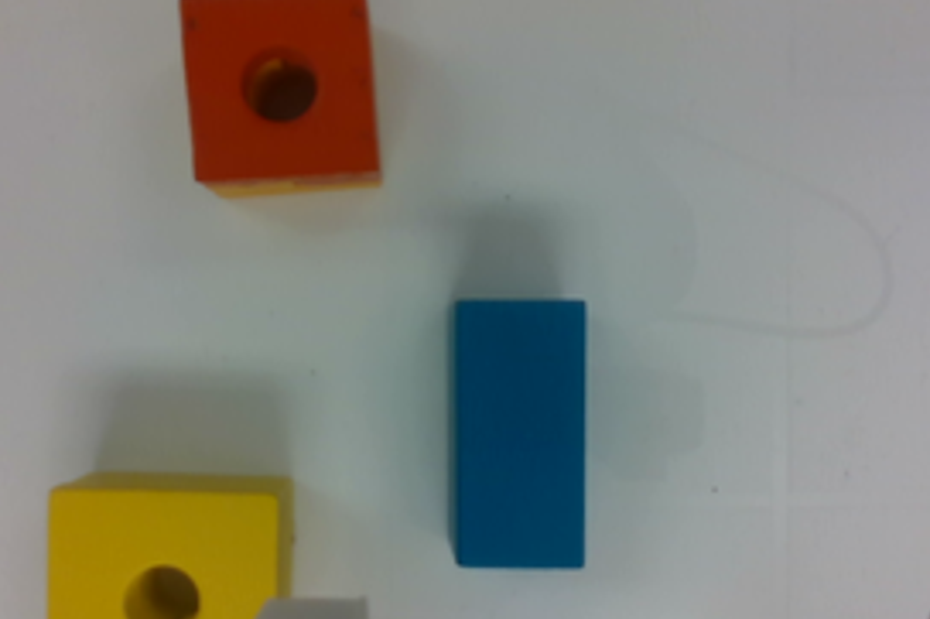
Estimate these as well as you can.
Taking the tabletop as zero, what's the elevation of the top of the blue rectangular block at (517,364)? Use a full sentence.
Measured up from the tabletop, the highest point of the blue rectangular block at (517,364) is at 3cm.

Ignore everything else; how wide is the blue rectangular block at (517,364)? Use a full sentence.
The blue rectangular block at (517,364) measures 3cm across.

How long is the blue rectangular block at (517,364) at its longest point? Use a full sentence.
Based on the photo, the length of the blue rectangular block at (517,364) is estimated at 6cm.

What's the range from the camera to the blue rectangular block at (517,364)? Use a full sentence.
Seen from the camera, the blue rectangular block at (517,364) lies at a depth of 23cm.

